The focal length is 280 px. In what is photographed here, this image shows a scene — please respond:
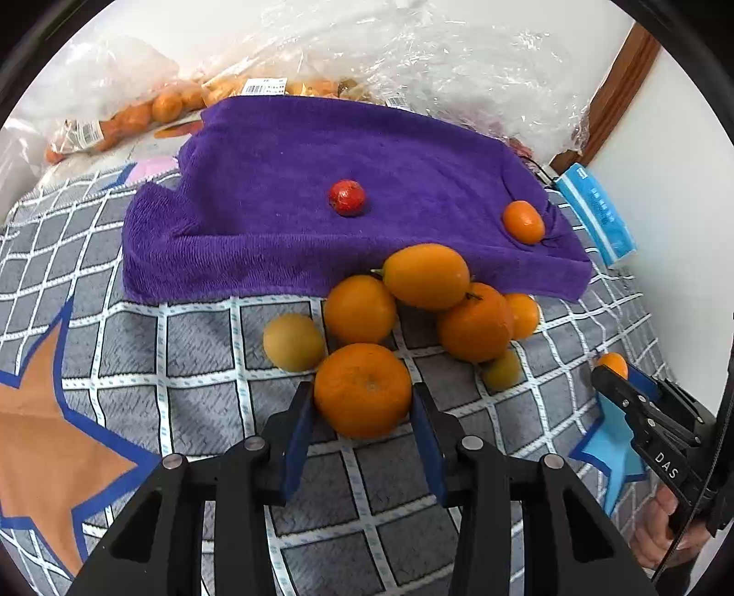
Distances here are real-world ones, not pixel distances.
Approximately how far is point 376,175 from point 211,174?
0.132 m

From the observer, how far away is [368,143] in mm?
242

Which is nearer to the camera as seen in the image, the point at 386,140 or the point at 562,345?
the point at 562,345

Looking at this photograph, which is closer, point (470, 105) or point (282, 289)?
point (282, 289)

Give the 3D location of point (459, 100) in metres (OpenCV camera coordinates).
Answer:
(0.119, -0.265, 0.252)

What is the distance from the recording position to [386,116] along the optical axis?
240mm

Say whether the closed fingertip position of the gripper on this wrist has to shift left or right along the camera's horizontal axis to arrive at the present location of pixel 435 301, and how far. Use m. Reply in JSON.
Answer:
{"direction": "right", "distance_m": 0.034}

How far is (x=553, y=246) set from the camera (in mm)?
232

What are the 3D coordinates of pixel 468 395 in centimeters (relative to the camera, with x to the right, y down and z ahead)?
(5.9, 4.3, 14.4)

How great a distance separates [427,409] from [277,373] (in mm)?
70

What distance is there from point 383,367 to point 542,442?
126mm

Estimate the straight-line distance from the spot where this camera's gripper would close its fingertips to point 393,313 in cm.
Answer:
4.0

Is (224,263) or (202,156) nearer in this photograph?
(224,263)

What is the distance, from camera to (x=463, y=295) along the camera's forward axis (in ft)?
0.422

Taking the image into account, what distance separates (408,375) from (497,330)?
54 mm

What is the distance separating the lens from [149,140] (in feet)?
0.609

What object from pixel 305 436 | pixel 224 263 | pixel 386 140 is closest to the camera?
pixel 305 436

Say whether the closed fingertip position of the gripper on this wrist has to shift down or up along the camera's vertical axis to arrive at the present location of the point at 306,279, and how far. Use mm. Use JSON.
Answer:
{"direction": "up", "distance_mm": 54}

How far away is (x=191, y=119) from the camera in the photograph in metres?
0.219

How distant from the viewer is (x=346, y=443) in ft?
0.387

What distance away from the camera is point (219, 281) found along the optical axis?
123mm

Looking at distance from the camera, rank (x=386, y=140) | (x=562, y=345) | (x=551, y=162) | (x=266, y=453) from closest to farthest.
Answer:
1. (x=266, y=453)
2. (x=562, y=345)
3. (x=386, y=140)
4. (x=551, y=162)

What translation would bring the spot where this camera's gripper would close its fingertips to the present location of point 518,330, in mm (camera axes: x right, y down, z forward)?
(98, -27, 26)

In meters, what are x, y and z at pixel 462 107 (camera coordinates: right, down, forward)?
(0.125, -0.262, 0.262)

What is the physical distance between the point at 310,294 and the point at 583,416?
0.712 feet

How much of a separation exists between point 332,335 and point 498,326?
0.084 metres

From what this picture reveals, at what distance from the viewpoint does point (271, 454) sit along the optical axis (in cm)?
7.2
